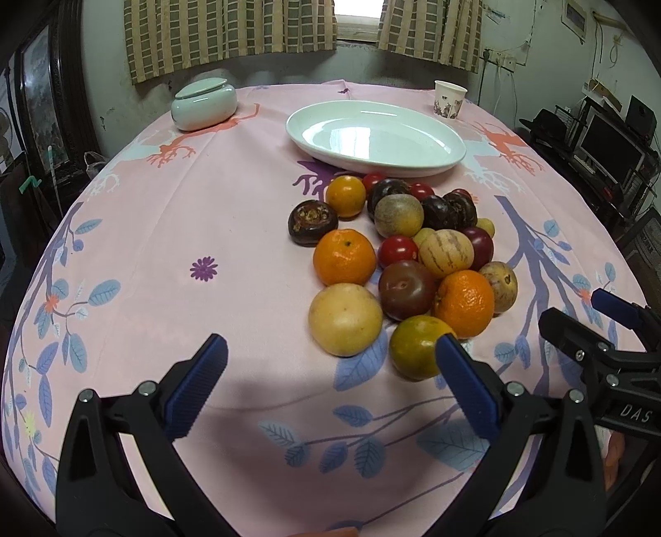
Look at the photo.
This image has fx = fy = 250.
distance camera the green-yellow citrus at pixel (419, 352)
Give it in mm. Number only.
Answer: 127
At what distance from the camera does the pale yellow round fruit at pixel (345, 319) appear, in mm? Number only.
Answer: 141
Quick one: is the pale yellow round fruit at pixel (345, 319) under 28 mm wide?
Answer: no
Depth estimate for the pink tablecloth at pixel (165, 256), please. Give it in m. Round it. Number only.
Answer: 0.20
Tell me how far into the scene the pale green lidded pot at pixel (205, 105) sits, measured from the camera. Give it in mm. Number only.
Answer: 357
